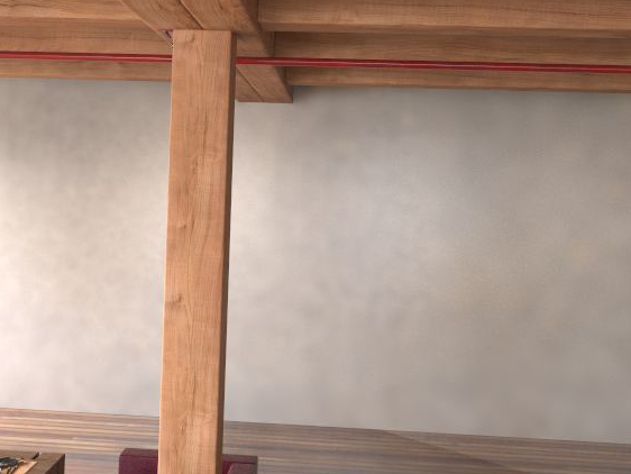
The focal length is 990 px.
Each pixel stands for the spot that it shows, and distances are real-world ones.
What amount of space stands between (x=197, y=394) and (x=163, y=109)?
16.7ft

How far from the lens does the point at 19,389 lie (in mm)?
9728

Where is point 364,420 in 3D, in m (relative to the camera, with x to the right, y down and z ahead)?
(0.46, 1.75, 9.69)

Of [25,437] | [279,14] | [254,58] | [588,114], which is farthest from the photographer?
[588,114]

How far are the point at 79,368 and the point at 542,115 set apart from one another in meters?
5.08

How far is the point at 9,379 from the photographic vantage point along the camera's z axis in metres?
9.72

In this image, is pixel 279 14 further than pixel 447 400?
No

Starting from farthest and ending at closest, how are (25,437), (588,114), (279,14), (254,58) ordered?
(588,114), (25,437), (254,58), (279,14)

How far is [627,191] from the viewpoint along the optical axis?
375 inches

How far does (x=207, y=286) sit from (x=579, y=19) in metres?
2.22

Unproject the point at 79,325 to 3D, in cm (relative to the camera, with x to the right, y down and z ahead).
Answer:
(-232, 87, 968)

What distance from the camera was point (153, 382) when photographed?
9701mm

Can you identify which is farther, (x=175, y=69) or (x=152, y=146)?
(x=152, y=146)

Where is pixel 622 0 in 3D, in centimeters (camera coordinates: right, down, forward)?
(147, -113, 482)

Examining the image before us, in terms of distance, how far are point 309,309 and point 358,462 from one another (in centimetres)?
167

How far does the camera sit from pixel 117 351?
9691mm

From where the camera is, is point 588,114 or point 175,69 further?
point 588,114

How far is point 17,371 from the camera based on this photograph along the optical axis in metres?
9.71

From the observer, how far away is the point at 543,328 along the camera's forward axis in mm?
9604

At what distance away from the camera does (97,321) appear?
968 centimetres

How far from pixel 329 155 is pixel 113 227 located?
2.21 meters

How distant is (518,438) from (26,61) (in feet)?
18.5

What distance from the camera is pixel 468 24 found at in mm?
4836
